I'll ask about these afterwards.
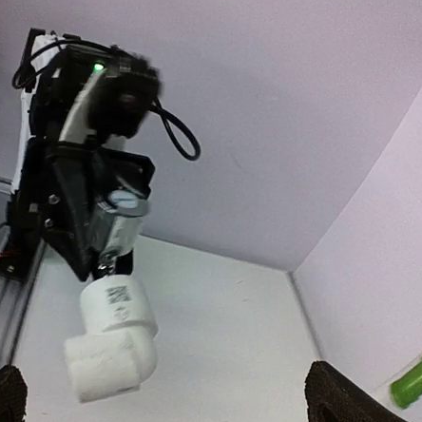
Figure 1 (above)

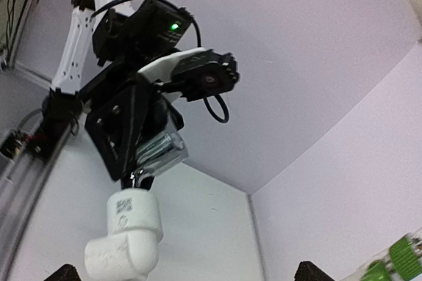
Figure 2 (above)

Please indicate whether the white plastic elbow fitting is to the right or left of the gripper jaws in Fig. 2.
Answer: Left
